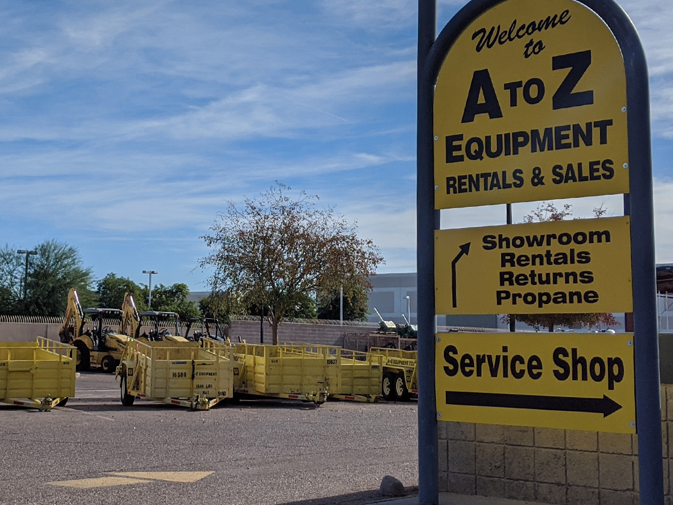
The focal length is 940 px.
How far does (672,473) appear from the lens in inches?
288

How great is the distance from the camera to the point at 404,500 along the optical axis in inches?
325

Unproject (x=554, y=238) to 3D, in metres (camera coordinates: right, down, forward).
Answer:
(1.72, -0.11, 7.44)

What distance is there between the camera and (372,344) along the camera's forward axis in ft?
160

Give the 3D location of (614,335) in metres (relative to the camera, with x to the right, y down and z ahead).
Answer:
(2.07, 0.62, 7.06)

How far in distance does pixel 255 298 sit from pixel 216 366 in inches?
844

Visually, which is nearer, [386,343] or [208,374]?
[208,374]

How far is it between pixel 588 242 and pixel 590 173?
1.72ft

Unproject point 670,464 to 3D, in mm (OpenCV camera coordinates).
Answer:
(2579, 1641, 7333)

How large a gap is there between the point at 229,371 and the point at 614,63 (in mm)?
15705

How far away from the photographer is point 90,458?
456 inches

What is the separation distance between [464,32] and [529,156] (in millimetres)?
1375

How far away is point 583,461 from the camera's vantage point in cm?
772

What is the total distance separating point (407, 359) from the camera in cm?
2639

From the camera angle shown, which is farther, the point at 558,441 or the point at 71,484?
the point at 71,484

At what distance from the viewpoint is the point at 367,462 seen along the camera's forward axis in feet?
38.3

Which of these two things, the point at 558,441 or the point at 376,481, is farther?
the point at 376,481

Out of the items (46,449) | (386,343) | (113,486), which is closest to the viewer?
(113,486)

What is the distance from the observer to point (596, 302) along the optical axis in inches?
280

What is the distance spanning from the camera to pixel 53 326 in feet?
171

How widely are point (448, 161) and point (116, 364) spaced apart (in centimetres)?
3001

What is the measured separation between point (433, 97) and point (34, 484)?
542 centimetres

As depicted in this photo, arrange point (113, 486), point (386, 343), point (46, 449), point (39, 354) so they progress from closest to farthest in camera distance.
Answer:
point (113, 486) → point (46, 449) → point (39, 354) → point (386, 343)
